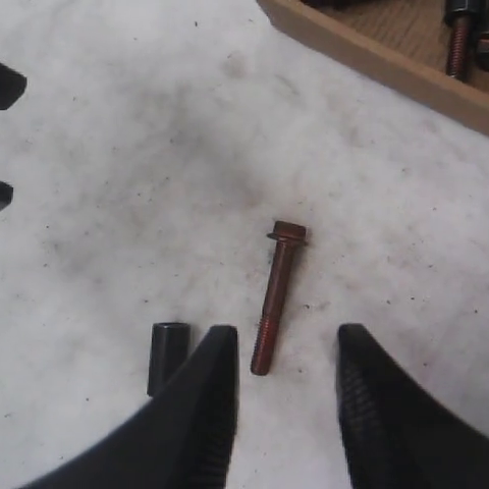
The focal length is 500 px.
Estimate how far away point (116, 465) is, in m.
0.064
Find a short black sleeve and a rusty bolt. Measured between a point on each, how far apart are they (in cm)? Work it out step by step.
Short black sleeve: pixel (167, 357), depth ~ 23.6 cm
Rusty bolt: pixel (278, 293), depth ~ 23.5 cm
Gap across the image ~ 6.0 cm
Depth gap = 23.6 - 23.5 = 0.1 cm
Distance = sqrt(gap across the image**2 + depth gap**2) = sqrt(6.0**2 + 0.1**2) = 6.0 cm
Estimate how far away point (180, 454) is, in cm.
6.7
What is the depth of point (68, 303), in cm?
26.5
